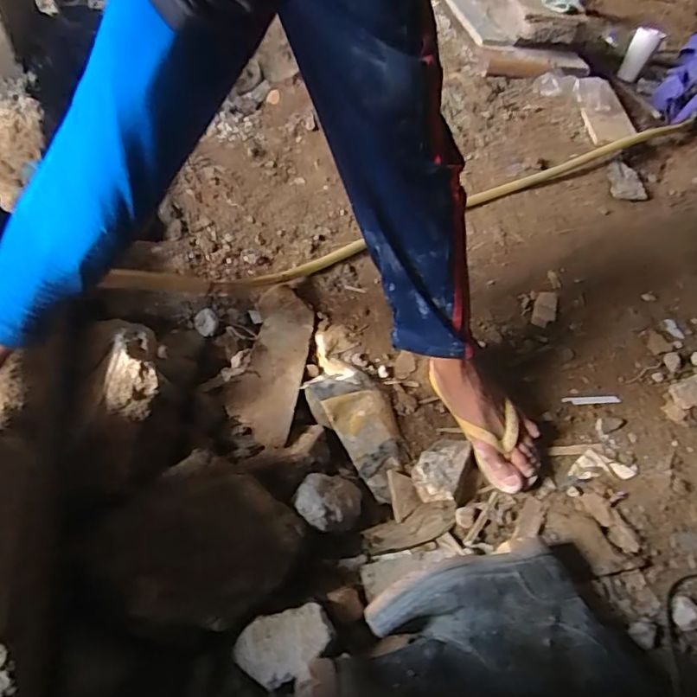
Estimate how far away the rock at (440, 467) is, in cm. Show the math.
Opposite edges: (442, 440), (442, 501)
True span ≈ 8.8 cm
Apparent span = 501 - 440 = 61 px
Focal length ≈ 530 px
Distance = focal length · true span / apparent span = 530 · 8.8 / 61 = 76.5 cm
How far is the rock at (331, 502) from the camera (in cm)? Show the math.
Opposite edges: (293, 502), (361, 502)
True span ≈ 9.2 cm
Apparent span = 361 - 293 = 68 px
Distance = focal length · true span / apparent span = 530 · 9.2 / 68 = 71.7 cm
